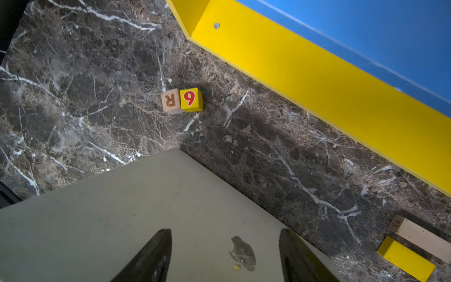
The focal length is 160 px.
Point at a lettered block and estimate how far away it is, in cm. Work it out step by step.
Location: (191, 101)
Edge pixels: (180, 101), (202, 98)
Apparent size = sqrt((202 - 180)**2 + (101 - 98)**2) = 22 px
Actual size ~ 3.4 cm
Depth = focal length * actual size / apparent size = 160 * 3.4 / 22 = 24.7 cm
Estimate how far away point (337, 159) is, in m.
0.25
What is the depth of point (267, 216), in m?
0.24
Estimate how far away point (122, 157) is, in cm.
29.8
